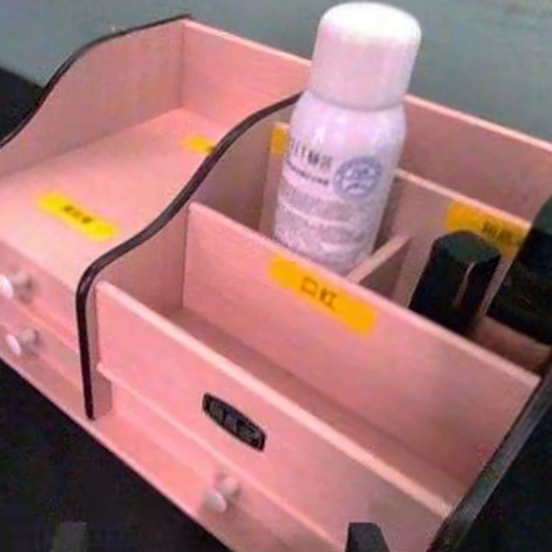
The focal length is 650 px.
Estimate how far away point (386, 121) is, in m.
0.230
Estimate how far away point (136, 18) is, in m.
0.529
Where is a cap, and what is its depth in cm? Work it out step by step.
Location: (366, 44)
Edge pixels: (354, 107), (375, 3)
Span in the image = √((375 − 354)² + (107 − 3)²) = 106 px
Actual span ≈ 3.5 cm
Depth = focal length × actual span ÷ span in the image = 650 × 3.5 ÷ 106 = 21.5 cm
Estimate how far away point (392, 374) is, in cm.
25.4
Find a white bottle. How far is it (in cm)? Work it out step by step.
Location: (348, 118)
Edge pixels: (315, 260), (379, 4)
Span in the image = √((379 − 315)² + (260 − 4)²) = 264 px
Actual span ≈ 9.5 cm
Depth = focal length × actual span ÷ span in the image = 650 × 9.5 ÷ 264 = 23.4 cm
